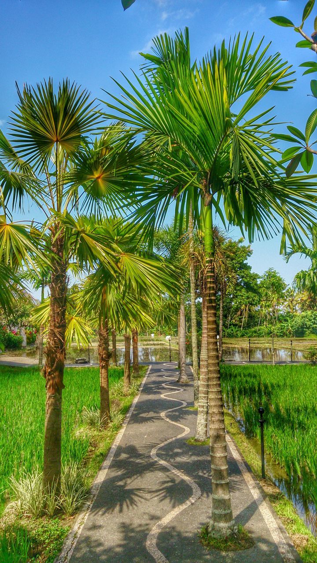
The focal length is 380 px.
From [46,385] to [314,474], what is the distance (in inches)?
179

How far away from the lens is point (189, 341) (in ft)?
105

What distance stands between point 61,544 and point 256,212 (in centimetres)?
502

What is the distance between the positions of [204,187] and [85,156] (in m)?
1.85

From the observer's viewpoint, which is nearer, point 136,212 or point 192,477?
point 136,212

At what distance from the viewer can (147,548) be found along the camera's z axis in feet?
14.9

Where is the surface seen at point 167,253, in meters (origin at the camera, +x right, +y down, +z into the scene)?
(0.45, -1.36, 18.12)

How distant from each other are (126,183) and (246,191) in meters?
1.70

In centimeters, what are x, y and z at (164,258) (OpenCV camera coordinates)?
(10, -43, 699)

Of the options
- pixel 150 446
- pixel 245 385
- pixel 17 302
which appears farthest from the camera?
pixel 245 385

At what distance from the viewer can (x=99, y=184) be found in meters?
6.09

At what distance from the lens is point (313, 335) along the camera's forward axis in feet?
165

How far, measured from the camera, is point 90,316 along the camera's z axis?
9.02 meters

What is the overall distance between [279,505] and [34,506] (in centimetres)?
359

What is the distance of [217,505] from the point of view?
4.73m

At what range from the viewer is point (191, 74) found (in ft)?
13.4

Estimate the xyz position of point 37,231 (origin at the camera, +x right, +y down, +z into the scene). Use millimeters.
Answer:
(-1761, -732, 5484)

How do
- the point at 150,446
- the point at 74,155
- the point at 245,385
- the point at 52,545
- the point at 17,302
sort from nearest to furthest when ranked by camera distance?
the point at 17,302
the point at 52,545
the point at 74,155
the point at 150,446
the point at 245,385

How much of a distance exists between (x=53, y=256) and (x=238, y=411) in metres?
9.51

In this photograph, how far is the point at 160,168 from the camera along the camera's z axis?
5051mm

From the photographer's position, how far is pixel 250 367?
18828 millimetres

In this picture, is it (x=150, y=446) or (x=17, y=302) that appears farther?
(x=150, y=446)
